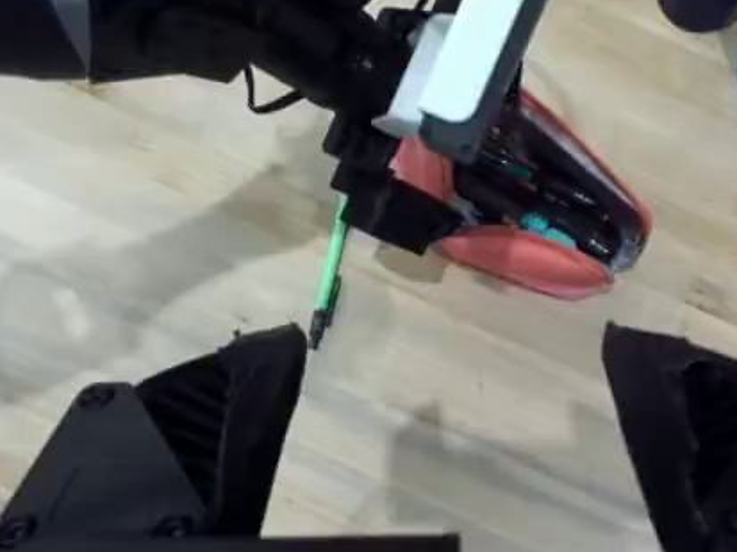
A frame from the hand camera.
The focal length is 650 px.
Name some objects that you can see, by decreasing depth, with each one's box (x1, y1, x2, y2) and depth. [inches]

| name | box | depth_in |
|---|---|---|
| green pen | [309, 195, 350, 350] | 21.2 |
| pink pencil case | [393, 91, 651, 300] | 20.8 |
| orange object | [393, 91, 651, 300] | 19.6 |

